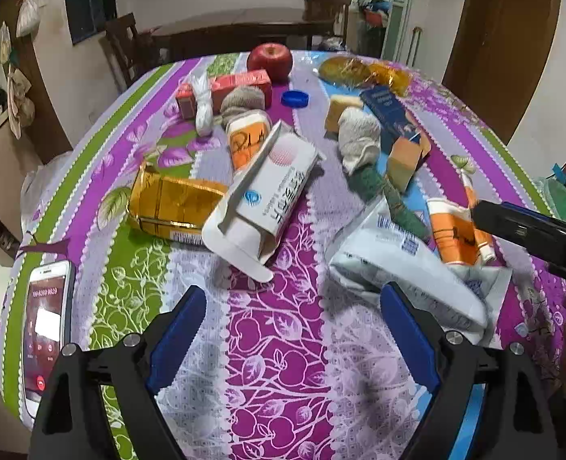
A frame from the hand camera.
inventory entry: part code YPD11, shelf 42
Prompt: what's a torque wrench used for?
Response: it's used to tighten bolts or nuts to a set torque.

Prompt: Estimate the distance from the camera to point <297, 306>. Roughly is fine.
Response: 160 millimetres.

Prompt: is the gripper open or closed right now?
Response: it's open.

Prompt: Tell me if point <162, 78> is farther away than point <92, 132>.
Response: Yes.

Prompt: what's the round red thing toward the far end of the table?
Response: it looks like an apple.

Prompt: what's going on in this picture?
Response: a gripper is reaching over a table with a patterned cloth, which is covered in boxes, packages, rolled-up cloths, a phone and some other small things.

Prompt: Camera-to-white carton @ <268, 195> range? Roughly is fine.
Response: 174 millimetres.

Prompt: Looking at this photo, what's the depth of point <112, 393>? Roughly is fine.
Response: 115 millimetres.

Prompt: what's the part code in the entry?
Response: the part code is YPD11.

